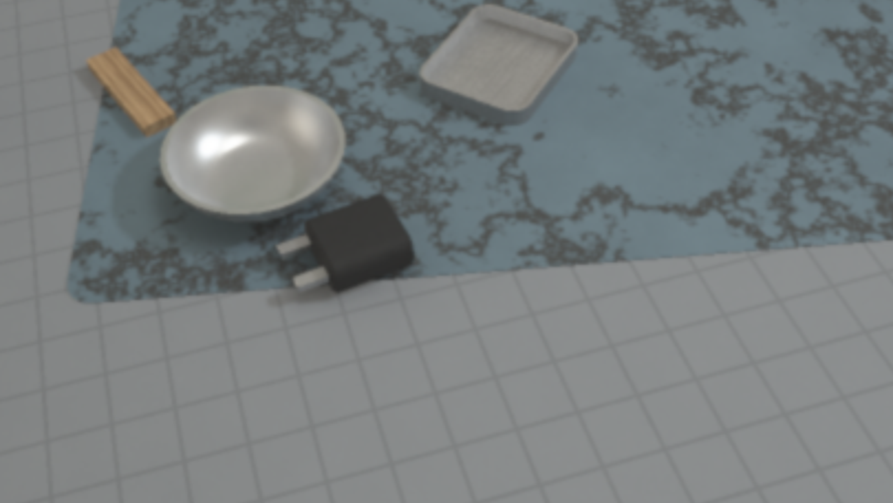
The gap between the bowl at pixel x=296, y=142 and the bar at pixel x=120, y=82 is 3 cm.
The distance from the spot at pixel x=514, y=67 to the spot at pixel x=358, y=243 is 17 cm.
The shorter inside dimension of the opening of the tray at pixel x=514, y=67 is 6 cm.
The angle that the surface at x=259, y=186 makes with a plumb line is 90 deg.
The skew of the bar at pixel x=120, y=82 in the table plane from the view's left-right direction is 53 deg.
